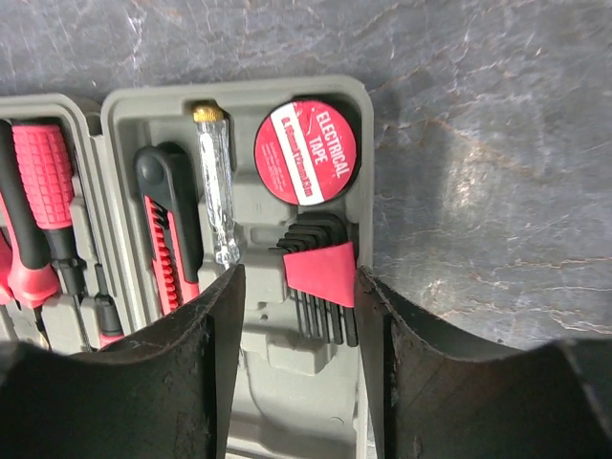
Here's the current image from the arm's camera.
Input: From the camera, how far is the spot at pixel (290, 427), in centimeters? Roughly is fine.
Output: Somewhere near 22 cm.
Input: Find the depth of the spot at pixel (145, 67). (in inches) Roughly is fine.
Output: 7 in.
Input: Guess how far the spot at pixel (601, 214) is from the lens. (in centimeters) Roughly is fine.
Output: The depth is 15 cm.
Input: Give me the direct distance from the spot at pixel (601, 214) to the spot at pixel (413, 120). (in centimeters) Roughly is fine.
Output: It comes to 8 cm.
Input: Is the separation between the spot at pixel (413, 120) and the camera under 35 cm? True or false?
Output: True.
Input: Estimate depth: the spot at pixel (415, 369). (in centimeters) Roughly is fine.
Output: Approximately 7 cm.
